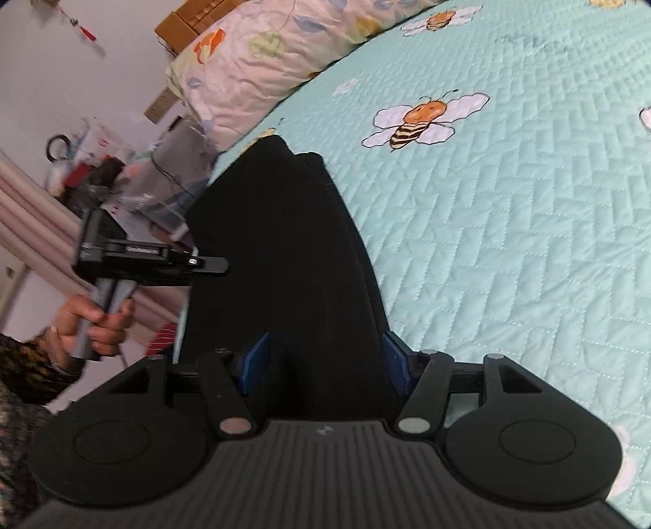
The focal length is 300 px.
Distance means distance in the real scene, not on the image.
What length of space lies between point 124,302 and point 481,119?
422mm

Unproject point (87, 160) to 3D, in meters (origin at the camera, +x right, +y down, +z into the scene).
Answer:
(-1.171, -0.516, 1.052)

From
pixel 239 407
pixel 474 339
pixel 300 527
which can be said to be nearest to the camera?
pixel 300 527

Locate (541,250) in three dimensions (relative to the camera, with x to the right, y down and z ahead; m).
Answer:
(0.132, -0.011, 0.155)

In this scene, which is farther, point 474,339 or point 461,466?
point 474,339

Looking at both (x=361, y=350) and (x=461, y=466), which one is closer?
(x=461, y=466)

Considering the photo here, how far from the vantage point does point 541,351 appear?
0.125 metres

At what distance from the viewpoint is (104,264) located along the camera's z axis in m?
0.261

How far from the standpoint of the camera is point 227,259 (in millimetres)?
304

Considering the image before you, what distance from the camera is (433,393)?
7.0 centimetres

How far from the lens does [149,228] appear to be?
1159mm

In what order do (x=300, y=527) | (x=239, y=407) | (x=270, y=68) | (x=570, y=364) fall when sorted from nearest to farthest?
(x=300, y=527) → (x=239, y=407) → (x=570, y=364) → (x=270, y=68)

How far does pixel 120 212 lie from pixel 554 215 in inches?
55.24

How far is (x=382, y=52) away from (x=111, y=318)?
63.1 cm

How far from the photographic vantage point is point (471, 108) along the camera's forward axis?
259 mm

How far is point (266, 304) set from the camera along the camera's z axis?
238 mm

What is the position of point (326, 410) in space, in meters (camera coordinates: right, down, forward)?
(-0.001, 0.076, 0.148)

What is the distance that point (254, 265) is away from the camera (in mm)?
275

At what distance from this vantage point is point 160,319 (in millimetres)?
1129

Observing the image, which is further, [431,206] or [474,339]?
[431,206]

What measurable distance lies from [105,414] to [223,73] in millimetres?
697

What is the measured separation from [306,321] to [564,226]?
181 mm

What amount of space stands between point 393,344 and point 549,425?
0.261 ft
